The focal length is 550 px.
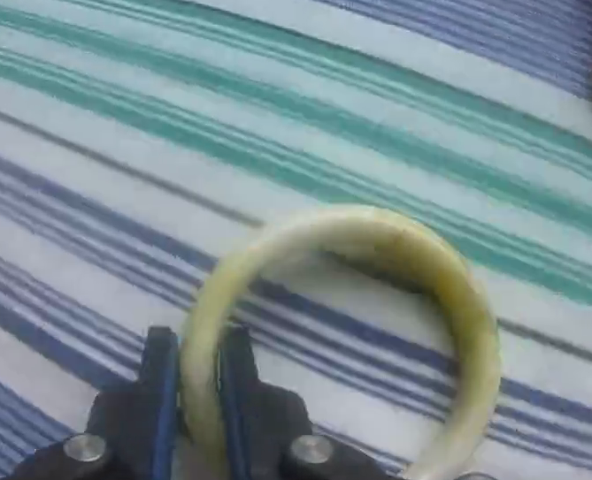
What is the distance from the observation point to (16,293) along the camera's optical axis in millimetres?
142

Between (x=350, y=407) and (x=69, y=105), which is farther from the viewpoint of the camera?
(x=69, y=105)

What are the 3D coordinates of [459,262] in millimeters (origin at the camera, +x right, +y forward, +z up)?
(41, 133, -6)

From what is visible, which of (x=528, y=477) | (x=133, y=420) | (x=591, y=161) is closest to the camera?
(x=133, y=420)

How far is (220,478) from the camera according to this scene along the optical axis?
0.388 feet

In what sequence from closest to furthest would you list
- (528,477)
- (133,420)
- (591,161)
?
(133,420), (528,477), (591,161)

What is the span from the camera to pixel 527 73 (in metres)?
0.16

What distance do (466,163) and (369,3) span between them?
0.06m

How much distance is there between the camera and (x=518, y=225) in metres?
0.14

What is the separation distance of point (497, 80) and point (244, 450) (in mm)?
129

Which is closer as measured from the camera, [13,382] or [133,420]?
[133,420]

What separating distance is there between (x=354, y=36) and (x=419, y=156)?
44mm

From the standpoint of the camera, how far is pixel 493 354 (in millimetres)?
130

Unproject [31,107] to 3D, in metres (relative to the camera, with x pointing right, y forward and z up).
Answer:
(-0.085, 0.158, 0.042)

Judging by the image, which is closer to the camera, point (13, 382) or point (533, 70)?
point (13, 382)

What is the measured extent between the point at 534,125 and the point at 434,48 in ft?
0.13

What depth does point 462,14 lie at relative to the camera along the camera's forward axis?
162 mm

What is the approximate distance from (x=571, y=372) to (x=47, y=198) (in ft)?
0.52

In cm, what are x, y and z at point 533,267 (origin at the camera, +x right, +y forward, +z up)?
(6.5, 14.0, -0.9)

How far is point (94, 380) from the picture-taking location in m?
0.14

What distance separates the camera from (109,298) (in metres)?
0.14

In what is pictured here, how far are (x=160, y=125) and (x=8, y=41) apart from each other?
0.07 meters

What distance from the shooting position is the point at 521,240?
5.61 inches
